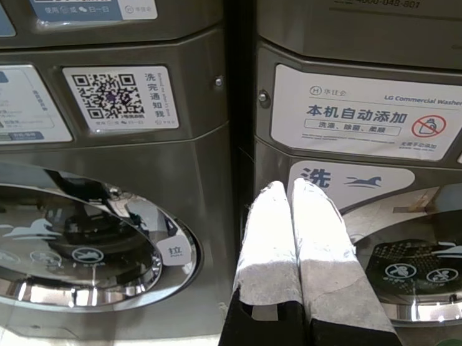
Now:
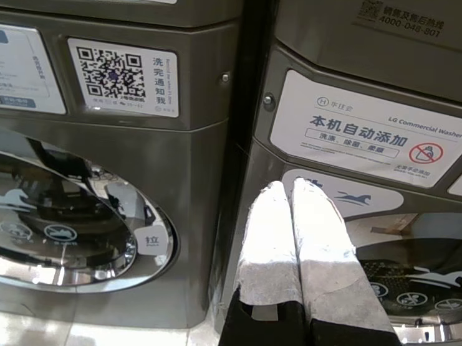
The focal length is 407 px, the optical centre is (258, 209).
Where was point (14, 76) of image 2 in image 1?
[19, 112]
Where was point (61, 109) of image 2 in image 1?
[67, 137]
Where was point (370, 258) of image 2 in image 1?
[395, 240]
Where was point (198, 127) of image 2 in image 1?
[201, 134]
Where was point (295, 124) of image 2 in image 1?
[293, 116]
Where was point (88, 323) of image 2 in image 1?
[128, 339]
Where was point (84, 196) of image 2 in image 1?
[106, 217]
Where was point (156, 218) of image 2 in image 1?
[177, 228]
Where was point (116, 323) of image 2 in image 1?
[155, 336]
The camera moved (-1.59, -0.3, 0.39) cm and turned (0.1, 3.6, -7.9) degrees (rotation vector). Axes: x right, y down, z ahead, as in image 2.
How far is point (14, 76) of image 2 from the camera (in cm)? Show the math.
Match in image 1: (19, 112)
Lens distortion: small
Without the rotation = (19, 112) rotated by (-0.1, -3.6, 7.9) degrees = (0, 74)
Shift in x = 0 - 14 = -14 px
Pixels from centre = 0 - 258 = -258 px
Depth = (focal length * move right - pixels from centre * move ahead) / shift = (407 * (-1.59) - (-258) * 0.39) / (-14) = (-647.13 - (-100.62)) / (-14) = -546.51 / (-14) = 39.0 cm
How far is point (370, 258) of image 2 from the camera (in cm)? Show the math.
Match in image 1: (395, 240)
Lens distortion: small
Without the rotation = (395, 240) rotated by (-0.1, -3.6, 7.9) degrees = (362, 257)
Shift in x = 362 - 370 = -8 px, too small to triangulate
Depth by eye ~ 62.7 cm
